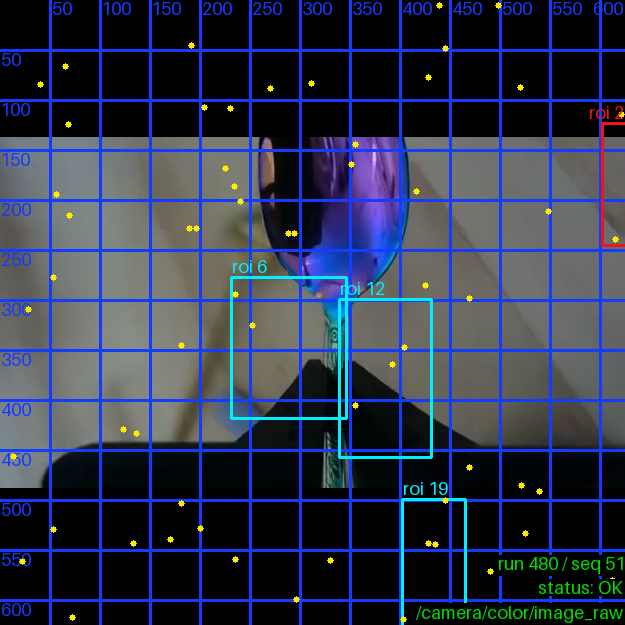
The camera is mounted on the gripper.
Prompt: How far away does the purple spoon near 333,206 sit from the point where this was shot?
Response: 92 millimeters

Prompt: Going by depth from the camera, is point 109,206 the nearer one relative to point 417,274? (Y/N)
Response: N

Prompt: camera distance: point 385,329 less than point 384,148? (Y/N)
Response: N

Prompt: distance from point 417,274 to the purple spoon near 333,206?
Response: 83 millimeters

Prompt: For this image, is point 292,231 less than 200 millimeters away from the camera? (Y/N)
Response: Y

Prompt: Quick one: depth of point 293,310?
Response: 179 millimeters

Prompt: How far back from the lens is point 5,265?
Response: 255 millimeters

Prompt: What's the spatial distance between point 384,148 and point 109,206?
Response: 212 millimeters

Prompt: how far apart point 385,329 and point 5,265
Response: 287 millimeters

